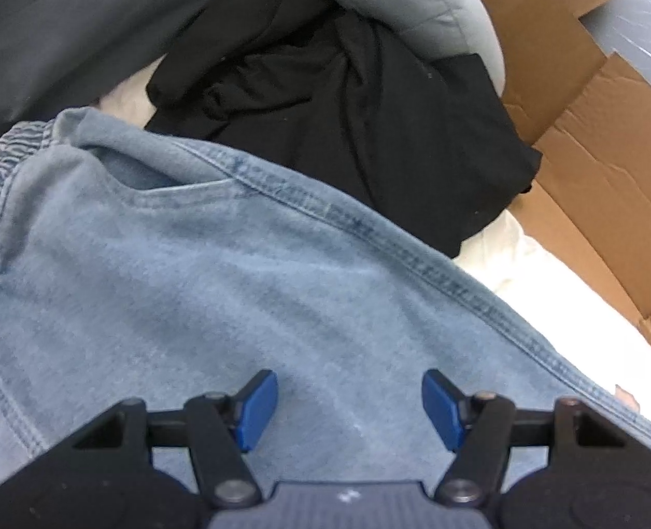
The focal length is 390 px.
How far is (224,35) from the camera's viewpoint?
22.6 cm

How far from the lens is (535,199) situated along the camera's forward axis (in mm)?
435

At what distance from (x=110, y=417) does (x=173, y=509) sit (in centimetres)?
4.3

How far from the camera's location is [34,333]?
0.166m

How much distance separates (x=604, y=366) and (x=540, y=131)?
288 mm

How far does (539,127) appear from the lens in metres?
0.399

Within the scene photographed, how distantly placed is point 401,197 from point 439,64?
12.0cm

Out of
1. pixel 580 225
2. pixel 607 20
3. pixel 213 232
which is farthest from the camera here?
pixel 580 225

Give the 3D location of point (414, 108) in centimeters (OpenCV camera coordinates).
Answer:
(5.8, -10.5, 23.7)

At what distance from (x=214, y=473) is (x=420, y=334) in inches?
6.96

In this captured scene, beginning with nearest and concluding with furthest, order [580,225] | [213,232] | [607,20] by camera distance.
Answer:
1. [213,232]
2. [607,20]
3. [580,225]

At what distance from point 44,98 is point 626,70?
0.558m

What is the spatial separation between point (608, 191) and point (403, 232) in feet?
1.127

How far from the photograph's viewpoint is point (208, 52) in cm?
22.4

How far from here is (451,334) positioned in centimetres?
22.8

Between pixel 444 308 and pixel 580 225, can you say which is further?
pixel 580 225

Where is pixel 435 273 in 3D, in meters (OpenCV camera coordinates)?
(0.069, 0.005, 0.234)

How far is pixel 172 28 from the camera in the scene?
229 mm

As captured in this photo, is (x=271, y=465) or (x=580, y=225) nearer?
(x=271, y=465)

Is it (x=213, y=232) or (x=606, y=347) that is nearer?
(x=213, y=232)

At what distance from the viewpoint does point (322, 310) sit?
0.202 metres

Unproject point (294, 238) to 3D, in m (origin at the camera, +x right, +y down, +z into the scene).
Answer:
(-0.018, -0.015, 0.225)

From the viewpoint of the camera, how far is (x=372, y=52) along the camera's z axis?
0.244 meters
